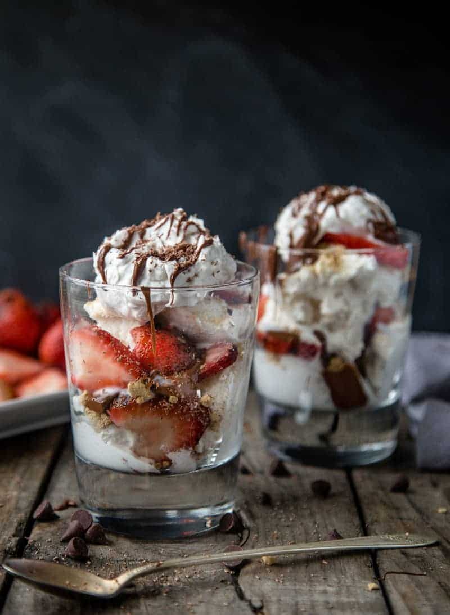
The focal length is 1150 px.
Work out how far the glass rim near (x=156, y=288) is from the camera's viewpoint. The camera is 45.5 cm from the glass rim near (x=156, y=288).
How far from the spoon handle near (x=284, y=551) is the glass rim near (x=156, y=288)? ~11.9 cm
which one is more distant the whole strawberry near (x=53, y=345) or the glass tumbler near (x=158, y=398) It would be the whole strawberry.
the glass tumbler near (x=158, y=398), width Something like 7.2 cm.
What is the true length of the glass rim near (x=156, y=288), not its size in pixels? 8.0 cm end to end.
What's the physical length of the glass tumbler near (x=158, y=398)? Somewhere around 10.3 cm.
